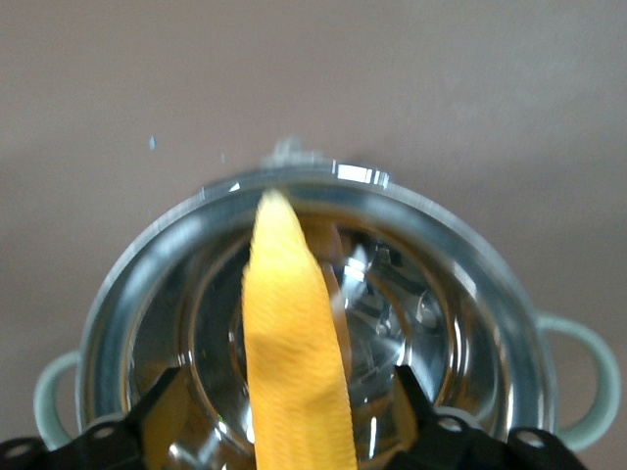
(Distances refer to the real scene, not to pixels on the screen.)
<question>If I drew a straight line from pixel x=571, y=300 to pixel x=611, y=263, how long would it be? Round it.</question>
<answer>The actual distance between pixel x=571, y=300 and pixel x=611, y=263 is close to 4 centimeters.</answer>
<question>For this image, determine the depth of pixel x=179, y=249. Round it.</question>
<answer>The camera sees pixel x=179, y=249 at a depth of 19 centimeters.</answer>
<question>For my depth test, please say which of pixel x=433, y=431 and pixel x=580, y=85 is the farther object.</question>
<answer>Given pixel x=433, y=431 and pixel x=580, y=85, the farther one from the lens is pixel x=580, y=85.</answer>
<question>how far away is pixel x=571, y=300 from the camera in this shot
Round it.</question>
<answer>Relative to the camera, pixel x=571, y=300 sits at a depth of 30 centimeters.</answer>
